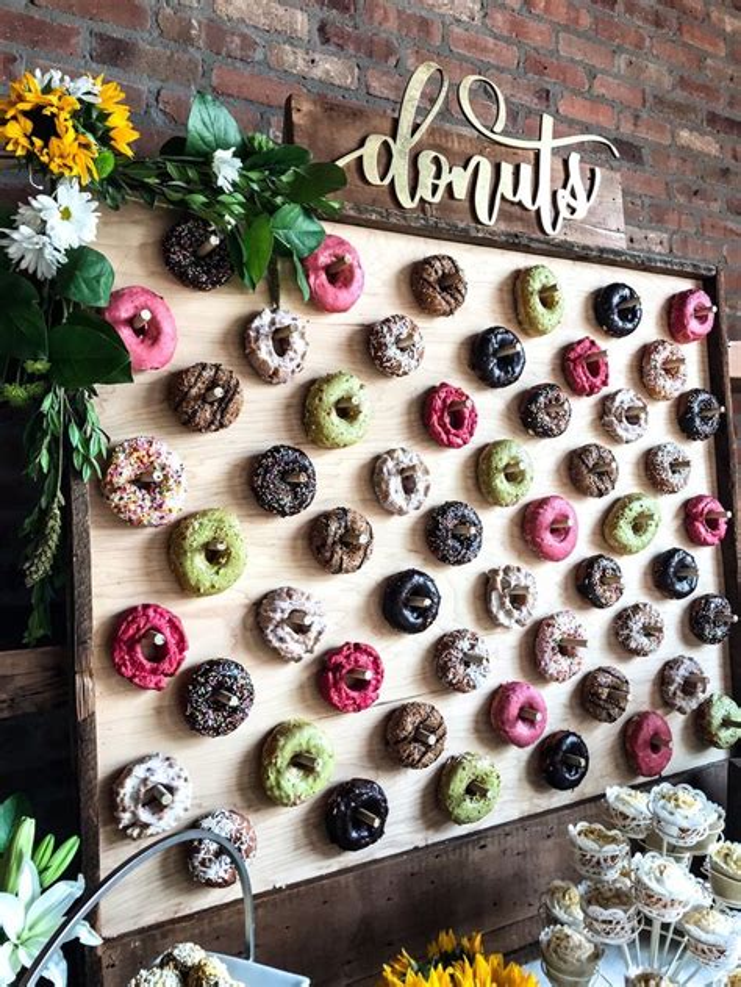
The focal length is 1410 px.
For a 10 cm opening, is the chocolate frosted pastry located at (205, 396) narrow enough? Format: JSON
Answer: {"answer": true}
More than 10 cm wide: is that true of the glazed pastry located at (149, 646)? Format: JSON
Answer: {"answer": false}
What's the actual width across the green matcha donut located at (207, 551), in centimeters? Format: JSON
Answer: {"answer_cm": 9}
